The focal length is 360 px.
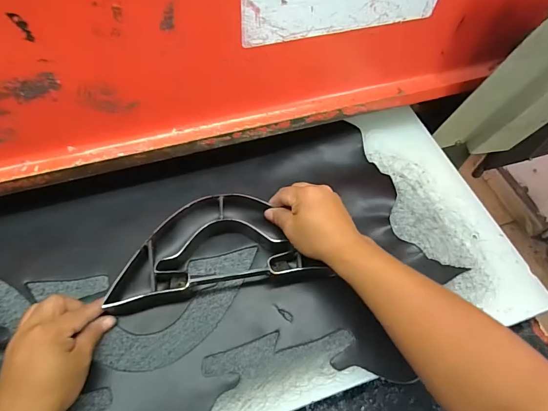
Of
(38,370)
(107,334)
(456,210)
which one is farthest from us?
(456,210)

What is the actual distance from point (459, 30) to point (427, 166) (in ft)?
0.62

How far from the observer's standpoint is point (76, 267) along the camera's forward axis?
1.416 ft

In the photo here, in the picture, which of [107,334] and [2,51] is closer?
[2,51]

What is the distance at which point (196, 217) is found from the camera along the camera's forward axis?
0.44 meters

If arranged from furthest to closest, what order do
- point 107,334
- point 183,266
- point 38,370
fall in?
point 183,266 → point 107,334 → point 38,370

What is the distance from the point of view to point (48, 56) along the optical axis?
1.095ft

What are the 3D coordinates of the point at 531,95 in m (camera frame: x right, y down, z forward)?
(0.381, -0.163, 0.534)

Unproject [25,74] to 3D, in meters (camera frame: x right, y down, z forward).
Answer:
(-0.236, -0.124, 0.342)

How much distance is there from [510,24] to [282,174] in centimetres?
38.0

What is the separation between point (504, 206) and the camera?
5.770 ft

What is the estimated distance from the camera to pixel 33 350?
0.31m

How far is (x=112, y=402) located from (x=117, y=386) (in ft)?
0.05

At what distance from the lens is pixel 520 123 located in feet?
1.96

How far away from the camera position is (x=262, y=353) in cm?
39.2

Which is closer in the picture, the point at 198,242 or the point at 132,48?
the point at 132,48

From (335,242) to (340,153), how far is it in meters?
0.21

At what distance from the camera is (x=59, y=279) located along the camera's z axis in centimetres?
42.2

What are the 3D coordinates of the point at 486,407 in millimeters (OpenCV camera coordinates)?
(165, 156, 279)

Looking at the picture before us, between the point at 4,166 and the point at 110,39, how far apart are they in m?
0.20

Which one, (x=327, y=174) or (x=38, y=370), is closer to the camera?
(x=38, y=370)

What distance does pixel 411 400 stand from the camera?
1.340 ft

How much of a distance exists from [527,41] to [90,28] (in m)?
0.49
